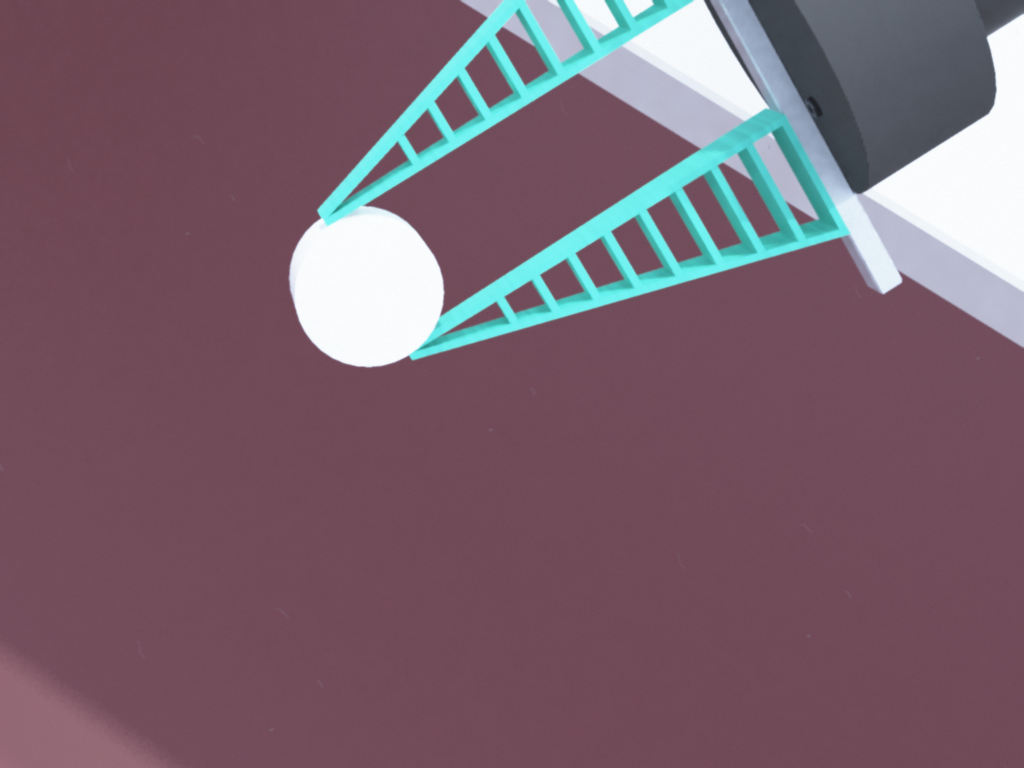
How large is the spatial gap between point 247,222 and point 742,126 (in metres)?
0.868

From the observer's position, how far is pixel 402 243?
1.440 ft

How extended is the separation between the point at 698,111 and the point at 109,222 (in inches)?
28.33

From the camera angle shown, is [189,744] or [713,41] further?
[189,744]

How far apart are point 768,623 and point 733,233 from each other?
0.885 ft

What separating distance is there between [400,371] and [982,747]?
421mm

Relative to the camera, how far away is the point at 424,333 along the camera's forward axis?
0.444 meters

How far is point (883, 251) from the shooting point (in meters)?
0.463

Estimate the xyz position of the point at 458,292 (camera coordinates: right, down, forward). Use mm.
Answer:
(-34, -59, 1296)

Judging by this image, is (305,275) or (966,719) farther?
(966,719)

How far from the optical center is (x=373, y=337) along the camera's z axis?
44.3cm

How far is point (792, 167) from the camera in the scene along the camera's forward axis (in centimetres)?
46.5

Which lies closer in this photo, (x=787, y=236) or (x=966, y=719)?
(x=787, y=236)

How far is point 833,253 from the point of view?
134.4cm

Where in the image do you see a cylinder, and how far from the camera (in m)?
[366,287], 0.440 m

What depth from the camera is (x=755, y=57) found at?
0.448m

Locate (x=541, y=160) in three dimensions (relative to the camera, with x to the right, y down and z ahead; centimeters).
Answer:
(2.0, -14.8, 134.6)

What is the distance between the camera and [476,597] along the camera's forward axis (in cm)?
121.1
